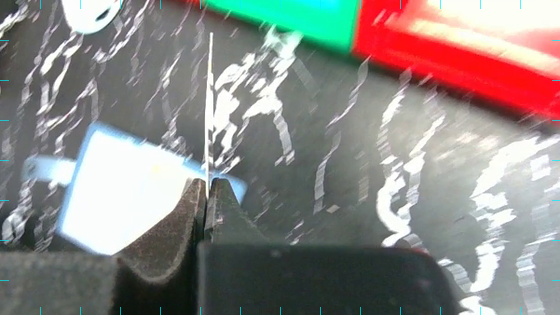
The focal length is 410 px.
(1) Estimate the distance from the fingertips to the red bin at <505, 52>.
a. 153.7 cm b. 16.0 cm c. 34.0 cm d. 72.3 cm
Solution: b
